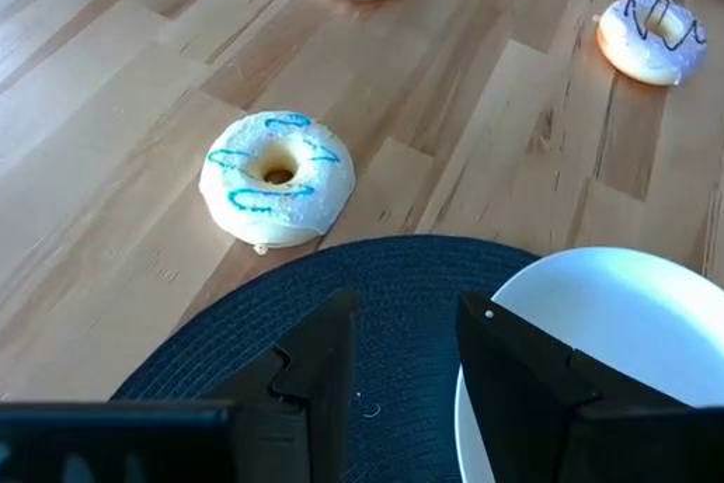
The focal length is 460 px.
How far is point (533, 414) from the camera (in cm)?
6.9
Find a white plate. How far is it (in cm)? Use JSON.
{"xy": [620, 302], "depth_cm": 26.7}
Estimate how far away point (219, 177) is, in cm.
24.4
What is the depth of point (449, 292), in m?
0.260
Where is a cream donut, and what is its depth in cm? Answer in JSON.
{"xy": [278, 169], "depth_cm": 26.3}
